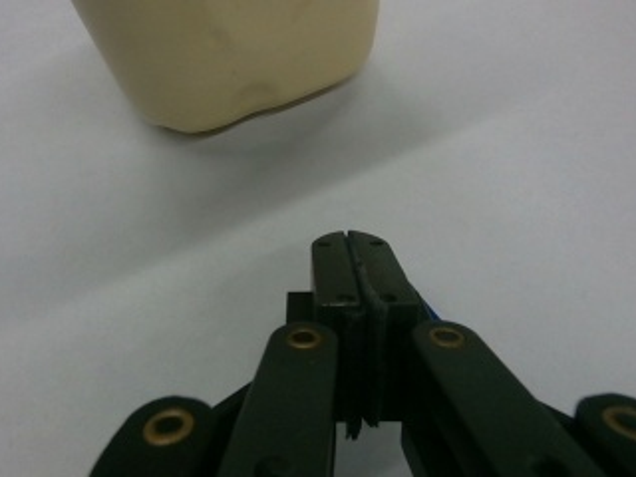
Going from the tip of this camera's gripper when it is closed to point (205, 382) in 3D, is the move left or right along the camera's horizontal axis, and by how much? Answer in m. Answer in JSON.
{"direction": "left", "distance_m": 0.035}

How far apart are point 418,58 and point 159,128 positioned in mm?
96

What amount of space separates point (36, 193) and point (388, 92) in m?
0.12

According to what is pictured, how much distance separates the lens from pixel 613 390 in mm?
103

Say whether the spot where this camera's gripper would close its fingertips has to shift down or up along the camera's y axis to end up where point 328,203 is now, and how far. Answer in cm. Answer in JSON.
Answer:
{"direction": "up", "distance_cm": 1.8}

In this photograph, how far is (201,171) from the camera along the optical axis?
13.5 centimetres

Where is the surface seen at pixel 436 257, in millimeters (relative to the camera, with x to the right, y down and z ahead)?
(33, 5, 120)

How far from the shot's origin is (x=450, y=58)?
0.16 m

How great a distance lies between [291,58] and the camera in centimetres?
11.8

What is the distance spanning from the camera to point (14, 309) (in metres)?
0.11

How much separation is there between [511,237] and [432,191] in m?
0.03

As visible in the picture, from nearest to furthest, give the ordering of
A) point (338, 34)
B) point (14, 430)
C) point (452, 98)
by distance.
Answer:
1. point (14, 430)
2. point (338, 34)
3. point (452, 98)

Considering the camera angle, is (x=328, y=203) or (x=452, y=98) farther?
(x=452, y=98)

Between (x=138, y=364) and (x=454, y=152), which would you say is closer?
(x=138, y=364)

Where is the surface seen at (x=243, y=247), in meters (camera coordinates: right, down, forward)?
(-0.021, 0.003, 0.122)

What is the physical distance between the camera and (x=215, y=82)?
11.7cm

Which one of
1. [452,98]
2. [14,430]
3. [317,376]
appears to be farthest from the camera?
[452,98]

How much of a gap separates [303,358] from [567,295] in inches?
3.56

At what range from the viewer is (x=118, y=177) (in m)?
0.13

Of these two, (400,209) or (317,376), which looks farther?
(400,209)

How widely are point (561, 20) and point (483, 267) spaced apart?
0.12 meters

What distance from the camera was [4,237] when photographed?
0.406ft

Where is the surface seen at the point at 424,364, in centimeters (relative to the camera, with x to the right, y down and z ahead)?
(1.4, 1.7, 5.7)

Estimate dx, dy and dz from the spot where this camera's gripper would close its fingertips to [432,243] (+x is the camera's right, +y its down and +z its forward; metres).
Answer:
(0.024, -0.006, 0.008)

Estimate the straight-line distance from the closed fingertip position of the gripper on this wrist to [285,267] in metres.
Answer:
0.02

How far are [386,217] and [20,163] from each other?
118 millimetres

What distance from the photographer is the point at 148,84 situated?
0.12 meters
